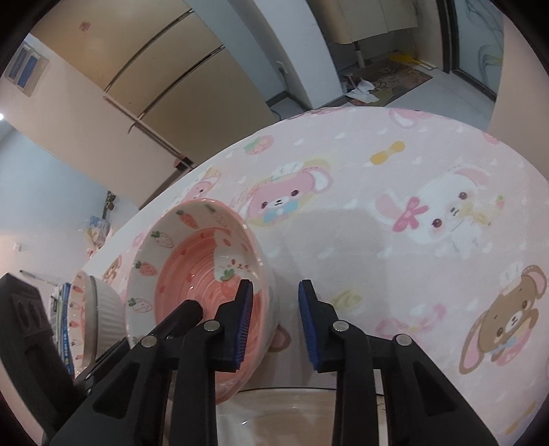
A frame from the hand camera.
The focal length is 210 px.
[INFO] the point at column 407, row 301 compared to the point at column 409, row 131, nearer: point at column 407, row 301
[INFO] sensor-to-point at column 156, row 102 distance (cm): 71.3
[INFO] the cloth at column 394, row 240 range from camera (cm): 12.1
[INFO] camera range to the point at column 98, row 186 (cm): 242.6
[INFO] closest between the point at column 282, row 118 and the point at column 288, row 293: point at column 288, row 293
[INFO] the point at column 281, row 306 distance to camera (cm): 13.8
